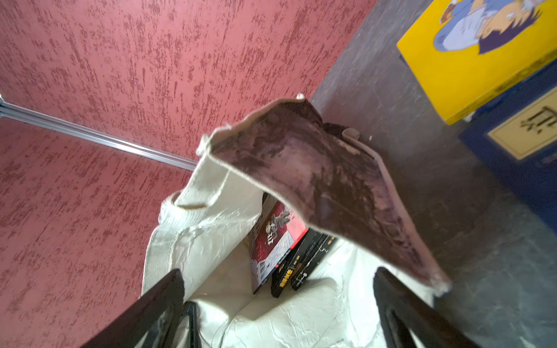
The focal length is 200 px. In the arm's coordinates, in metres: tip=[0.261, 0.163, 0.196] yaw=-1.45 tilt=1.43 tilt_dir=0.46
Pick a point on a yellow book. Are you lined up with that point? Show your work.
Yellow book: at (482, 54)
Spot straight below the gripper: (498, 313)
Offset right in the picture: about 0.111 m, ignoring height (the point only appears left of the landing spot because of the viewpoint)
Offset up in the picture: about 0.171 m
Picture right, in the arm's axes = (cos(yaw), sin(yaw)) = (cos(-1.45), sin(-1.45)) = (0.121, -0.993)
Picture up, in the arm's axes = (-sin(yaw), cos(yaw)) = (0.993, 0.121)
Move = offset right * picture right + offset up * picture up = 0.111 * (0.121, -0.993) + 0.171 * (0.993, 0.121) = (0.183, -0.090) m
Goal = tip + move = (0.261, 0.163) + (0.183, -0.090) = (0.444, 0.073) m
Distance to move = sqrt(0.183^2 + (-0.090)^2) = 0.204 m
Lined up (within 0.02 m)? 0.204 >= 0.02, so no
